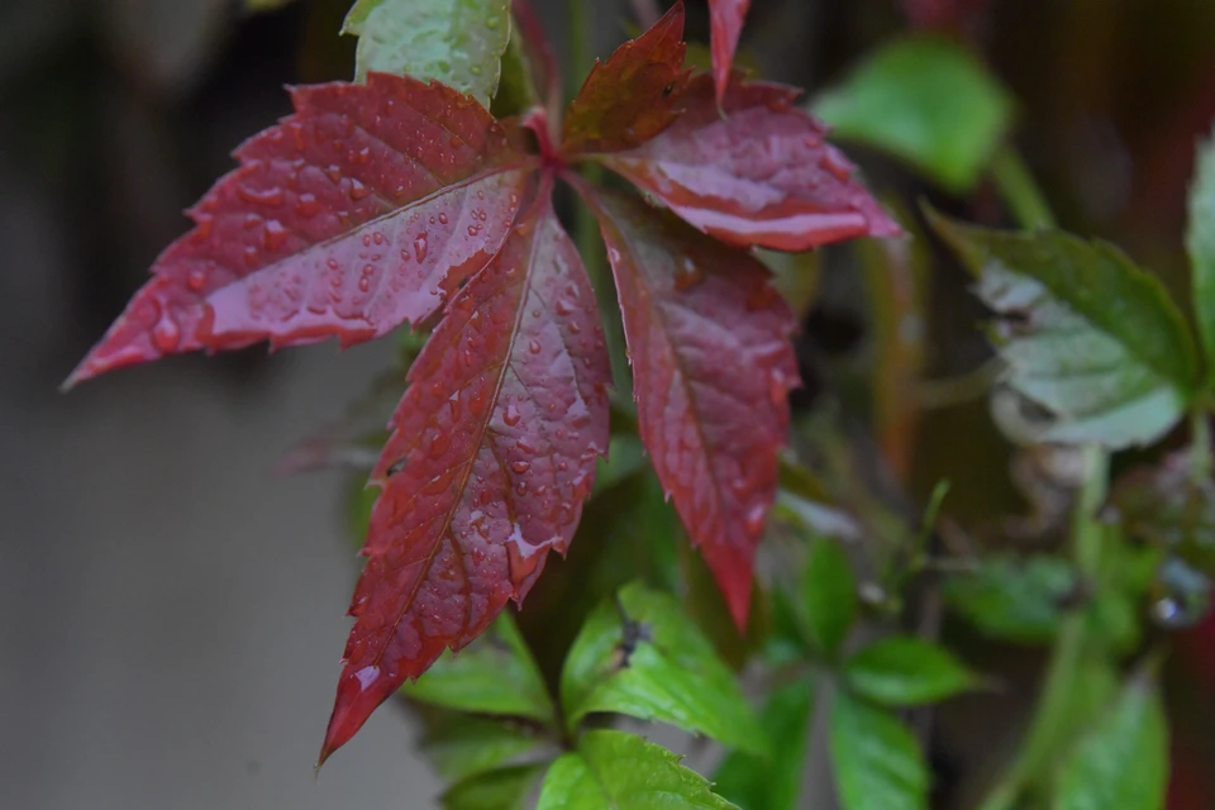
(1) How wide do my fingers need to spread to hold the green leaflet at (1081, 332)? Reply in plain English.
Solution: I'd put it at 1.1 inches.
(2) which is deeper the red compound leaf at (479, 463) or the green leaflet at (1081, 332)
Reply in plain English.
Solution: I think the green leaflet.
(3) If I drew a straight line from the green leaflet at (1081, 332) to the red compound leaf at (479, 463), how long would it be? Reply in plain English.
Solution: Roughly 4.3 inches.
